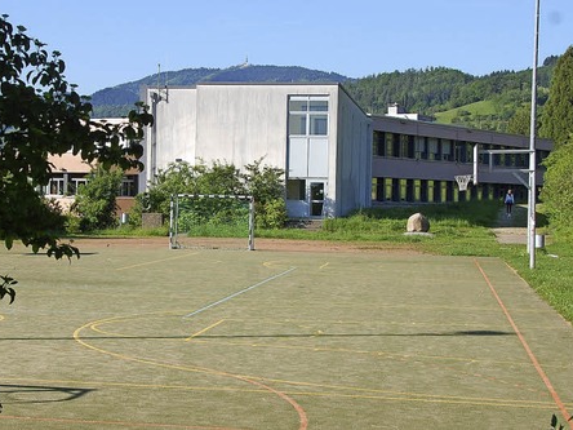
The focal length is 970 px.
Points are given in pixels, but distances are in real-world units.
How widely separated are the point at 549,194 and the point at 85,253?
30.7 meters

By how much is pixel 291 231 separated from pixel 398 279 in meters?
24.5

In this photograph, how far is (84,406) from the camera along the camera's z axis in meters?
9.53

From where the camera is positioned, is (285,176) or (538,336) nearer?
(538,336)

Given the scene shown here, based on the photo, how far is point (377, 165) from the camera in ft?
242

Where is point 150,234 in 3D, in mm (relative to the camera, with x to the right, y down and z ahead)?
(-7236, 1029, 51720)

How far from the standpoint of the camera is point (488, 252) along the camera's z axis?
4096 centimetres

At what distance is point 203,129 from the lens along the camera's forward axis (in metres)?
57.4

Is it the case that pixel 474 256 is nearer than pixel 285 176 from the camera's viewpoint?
Yes

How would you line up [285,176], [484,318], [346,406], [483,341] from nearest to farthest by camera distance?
[346,406] < [483,341] < [484,318] < [285,176]

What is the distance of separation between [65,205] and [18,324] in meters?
44.9

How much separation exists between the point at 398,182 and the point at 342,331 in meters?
61.6

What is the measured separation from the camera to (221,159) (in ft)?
187

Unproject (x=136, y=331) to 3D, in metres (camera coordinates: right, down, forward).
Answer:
(-2.39, 1.85, 15.50)

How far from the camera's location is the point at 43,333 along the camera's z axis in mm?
14906

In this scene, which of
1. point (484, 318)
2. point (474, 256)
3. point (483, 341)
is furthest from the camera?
point (474, 256)

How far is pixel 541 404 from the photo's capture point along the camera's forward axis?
999cm

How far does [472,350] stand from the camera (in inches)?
550

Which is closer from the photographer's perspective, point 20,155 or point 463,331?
point 20,155

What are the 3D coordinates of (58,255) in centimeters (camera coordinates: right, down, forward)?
(-105, 18, 449)

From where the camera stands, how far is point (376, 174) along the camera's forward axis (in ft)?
240

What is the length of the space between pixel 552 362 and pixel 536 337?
2.59m

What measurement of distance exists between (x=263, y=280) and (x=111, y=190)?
3174cm
